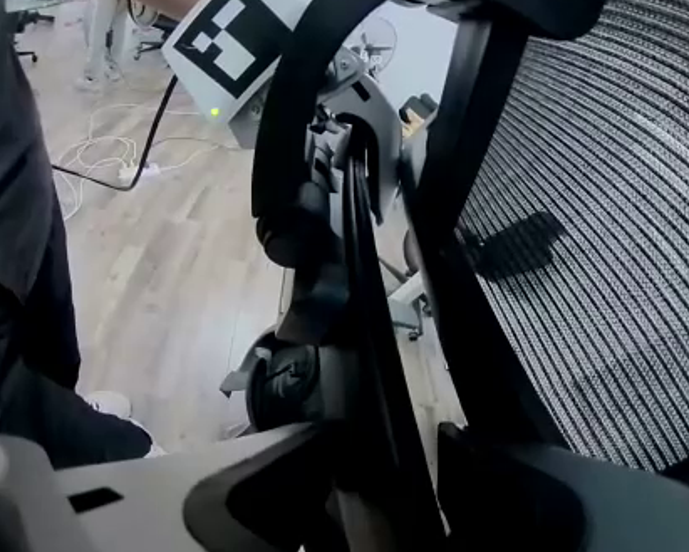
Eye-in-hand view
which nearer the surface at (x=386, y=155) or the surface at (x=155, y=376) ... the surface at (x=386, y=155)
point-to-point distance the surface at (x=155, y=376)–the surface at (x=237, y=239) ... 712 mm
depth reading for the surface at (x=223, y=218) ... 1255 mm
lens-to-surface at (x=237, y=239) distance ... 1226 mm
